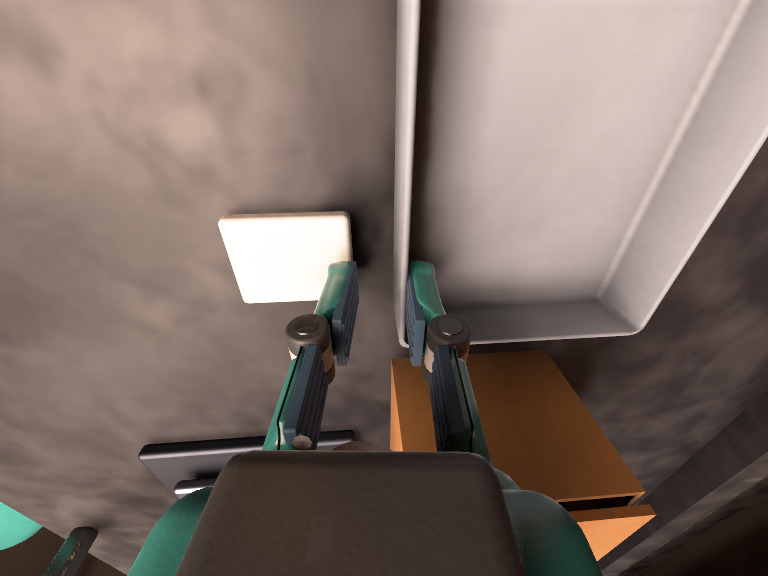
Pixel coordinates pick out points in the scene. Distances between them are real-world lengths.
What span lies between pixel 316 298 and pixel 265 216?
4.9cm

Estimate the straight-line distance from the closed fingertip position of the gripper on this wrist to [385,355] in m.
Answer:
0.079

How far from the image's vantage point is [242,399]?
219mm

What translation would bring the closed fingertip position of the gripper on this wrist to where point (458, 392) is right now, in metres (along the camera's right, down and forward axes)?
(0.022, 0.023, -0.055)

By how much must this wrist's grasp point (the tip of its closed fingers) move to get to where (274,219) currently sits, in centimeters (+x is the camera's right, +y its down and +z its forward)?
(-4.8, -3.7, 0.0)

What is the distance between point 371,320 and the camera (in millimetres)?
186

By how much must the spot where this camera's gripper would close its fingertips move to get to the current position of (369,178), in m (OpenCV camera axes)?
(-0.005, -0.056, 0.001)

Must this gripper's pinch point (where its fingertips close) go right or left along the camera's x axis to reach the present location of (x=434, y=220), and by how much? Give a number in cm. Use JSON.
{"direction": "right", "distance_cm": 2.7}

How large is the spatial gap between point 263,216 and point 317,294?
4.7 centimetres

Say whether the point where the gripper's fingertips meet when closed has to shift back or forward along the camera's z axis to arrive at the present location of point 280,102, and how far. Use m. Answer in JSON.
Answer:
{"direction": "back", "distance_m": 0.018}

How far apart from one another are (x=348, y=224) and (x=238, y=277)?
0.063m

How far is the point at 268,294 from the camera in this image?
157 mm

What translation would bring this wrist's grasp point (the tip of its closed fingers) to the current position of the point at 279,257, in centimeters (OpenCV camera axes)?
(-4.9, -2.0, 0.9)

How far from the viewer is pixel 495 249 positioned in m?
0.159

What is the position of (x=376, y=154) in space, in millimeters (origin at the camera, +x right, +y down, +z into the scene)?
(-3, -59, 132)

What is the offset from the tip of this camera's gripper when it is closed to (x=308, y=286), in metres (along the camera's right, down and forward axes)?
(-0.038, -0.006, 0.020)

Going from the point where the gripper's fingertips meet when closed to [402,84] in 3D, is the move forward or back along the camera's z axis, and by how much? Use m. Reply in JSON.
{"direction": "back", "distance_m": 0.037}

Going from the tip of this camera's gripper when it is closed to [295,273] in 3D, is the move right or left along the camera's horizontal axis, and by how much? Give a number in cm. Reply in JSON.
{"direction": "left", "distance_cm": 4.3}

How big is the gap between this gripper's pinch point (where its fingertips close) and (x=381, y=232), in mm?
38

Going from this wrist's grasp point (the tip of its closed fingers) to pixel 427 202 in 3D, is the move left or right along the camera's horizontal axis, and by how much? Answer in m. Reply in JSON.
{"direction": "right", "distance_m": 0.022}
